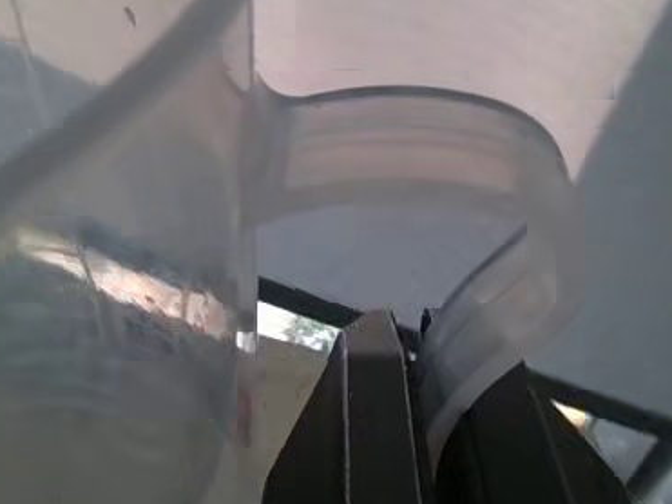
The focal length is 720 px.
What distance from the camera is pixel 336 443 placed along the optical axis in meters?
0.067

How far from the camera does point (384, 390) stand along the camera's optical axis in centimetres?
7.2

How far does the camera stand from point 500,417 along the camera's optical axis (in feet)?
0.232

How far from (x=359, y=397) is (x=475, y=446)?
12mm

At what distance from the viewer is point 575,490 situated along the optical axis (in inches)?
2.52

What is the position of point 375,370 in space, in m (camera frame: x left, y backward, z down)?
(-0.004, -0.074, 0.012)

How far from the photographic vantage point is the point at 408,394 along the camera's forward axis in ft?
0.237

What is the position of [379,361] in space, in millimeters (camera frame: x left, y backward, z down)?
(-5, -75, 11)

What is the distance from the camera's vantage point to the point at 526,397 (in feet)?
0.236

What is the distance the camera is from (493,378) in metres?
0.074

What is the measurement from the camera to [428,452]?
2.78 inches

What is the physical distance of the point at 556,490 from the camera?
0.211 feet

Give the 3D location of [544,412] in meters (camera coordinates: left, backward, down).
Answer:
(-0.020, -0.070, 0.016)
